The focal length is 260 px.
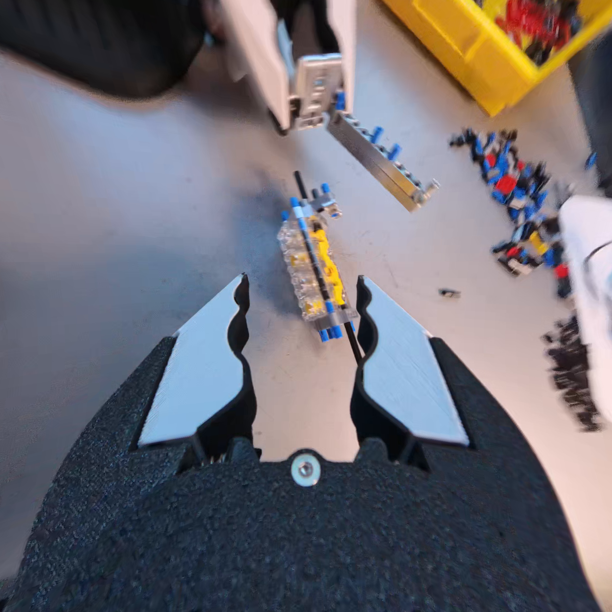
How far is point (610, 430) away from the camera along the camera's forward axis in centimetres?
23.8

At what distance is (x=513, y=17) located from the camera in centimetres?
30.5

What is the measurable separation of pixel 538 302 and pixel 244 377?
0.30 metres

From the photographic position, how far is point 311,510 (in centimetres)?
4.6

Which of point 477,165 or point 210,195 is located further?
point 477,165

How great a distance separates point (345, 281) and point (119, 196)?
0.18 meters

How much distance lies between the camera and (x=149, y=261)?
0.599 ft

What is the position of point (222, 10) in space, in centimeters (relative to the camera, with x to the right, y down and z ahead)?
(-4.4, -15.4, 13.4)

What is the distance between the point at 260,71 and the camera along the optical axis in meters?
0.14

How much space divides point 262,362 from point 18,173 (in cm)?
21.2

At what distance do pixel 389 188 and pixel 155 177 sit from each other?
17.4 cm

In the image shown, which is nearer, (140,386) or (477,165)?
(140,386)

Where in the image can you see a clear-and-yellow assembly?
(314, 265)

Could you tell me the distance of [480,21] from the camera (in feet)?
0.74

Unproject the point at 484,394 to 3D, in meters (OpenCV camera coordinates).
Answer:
(0.050, 0.025, 0.072)

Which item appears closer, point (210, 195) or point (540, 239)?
point (210, 195)

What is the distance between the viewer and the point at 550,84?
313mm

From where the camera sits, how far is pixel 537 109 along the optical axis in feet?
0.98
